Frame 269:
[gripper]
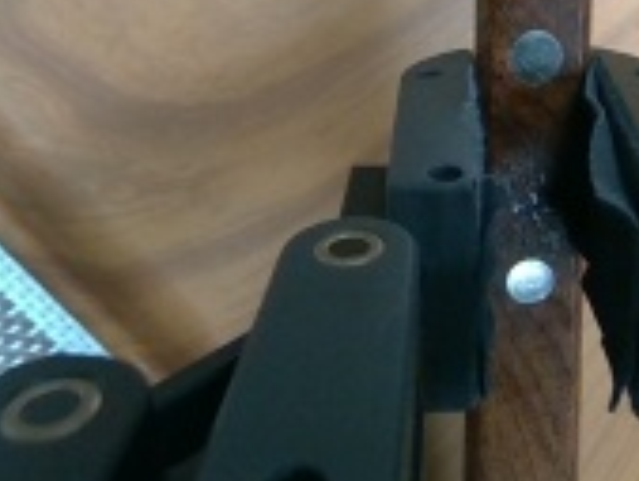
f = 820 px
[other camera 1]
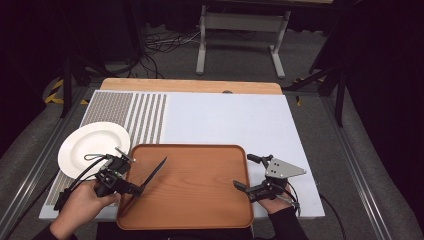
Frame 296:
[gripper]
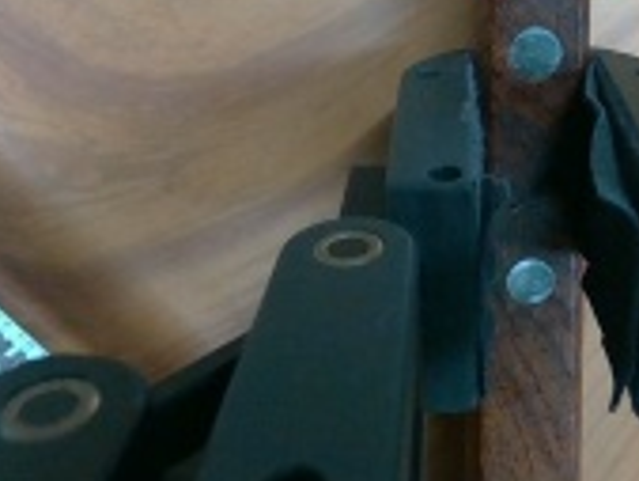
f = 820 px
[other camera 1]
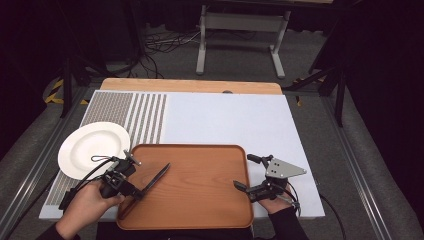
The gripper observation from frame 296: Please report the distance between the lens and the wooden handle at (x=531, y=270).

About 0.095 meters

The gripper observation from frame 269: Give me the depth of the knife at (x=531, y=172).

About 0.092 meters

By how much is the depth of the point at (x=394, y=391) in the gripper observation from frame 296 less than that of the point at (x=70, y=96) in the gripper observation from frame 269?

0.055 meters

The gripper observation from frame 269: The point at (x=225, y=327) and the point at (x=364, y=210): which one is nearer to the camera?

The point at (x=364, y=210)

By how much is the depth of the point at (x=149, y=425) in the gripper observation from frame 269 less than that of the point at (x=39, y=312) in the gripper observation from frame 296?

0.039 meters

